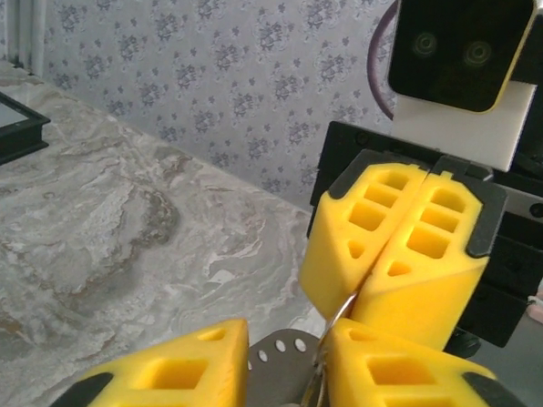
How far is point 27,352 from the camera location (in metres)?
0.302

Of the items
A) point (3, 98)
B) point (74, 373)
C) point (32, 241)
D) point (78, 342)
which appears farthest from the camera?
point (3, 98)

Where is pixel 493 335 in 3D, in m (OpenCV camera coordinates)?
(0.090, 0.054, 0.141)

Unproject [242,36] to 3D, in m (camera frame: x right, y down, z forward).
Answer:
(-0.049, -0.283, 0.607)

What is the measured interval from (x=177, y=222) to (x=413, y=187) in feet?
1.374

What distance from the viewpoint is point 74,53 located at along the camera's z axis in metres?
0.684

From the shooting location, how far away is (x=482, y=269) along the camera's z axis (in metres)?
0.093

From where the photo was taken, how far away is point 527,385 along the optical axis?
1.545 feet

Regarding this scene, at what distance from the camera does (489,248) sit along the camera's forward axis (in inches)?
3.80

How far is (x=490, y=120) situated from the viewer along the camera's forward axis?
130 mm

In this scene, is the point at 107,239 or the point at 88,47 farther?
the point at 88,47

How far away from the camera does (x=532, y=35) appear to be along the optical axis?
4.40 inches

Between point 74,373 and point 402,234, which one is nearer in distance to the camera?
point 402,234

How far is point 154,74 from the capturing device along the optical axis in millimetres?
671

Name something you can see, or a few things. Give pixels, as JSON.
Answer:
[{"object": "thin keyring", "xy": [342, 313]}]

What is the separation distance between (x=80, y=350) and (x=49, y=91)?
48.5 centimetres

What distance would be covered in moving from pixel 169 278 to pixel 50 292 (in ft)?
0.390
